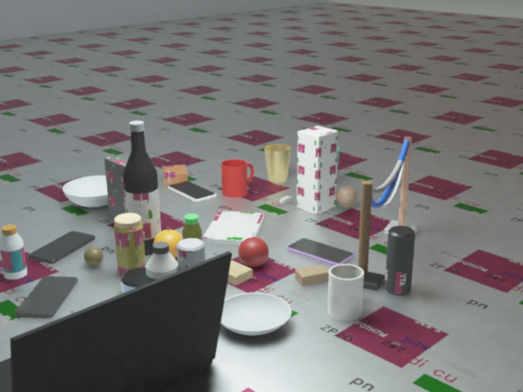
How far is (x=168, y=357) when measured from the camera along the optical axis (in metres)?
1.12

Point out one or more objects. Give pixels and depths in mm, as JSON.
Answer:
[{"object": "bottle", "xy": [142, 187], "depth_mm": 1562}, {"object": "phone", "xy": [192, 191], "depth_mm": 1986}]

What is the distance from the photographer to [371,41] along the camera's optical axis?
4580mm

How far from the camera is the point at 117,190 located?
1745 mm

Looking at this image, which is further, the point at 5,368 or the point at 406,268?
the point at 406,268

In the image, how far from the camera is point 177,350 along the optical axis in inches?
44.46

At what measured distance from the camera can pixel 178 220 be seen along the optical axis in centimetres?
181.0

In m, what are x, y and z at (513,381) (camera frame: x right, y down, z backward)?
(0.411, 0.303, -1.166)

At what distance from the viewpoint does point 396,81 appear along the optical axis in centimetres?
340.6

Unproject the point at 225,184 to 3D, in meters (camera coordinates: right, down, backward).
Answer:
(-0.100, -0.032, -1.959)

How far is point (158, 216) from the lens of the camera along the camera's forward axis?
63.46 inches

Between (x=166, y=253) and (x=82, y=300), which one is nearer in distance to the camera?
(x=166, y=253)

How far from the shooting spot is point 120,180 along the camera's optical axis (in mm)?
1720

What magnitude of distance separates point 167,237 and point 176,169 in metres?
0.55

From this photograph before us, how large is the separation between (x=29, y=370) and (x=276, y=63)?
3.12m

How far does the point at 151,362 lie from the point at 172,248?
0.50 metres

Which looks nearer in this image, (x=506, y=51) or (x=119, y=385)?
(x=119, y=385)

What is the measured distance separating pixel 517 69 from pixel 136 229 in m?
2.77
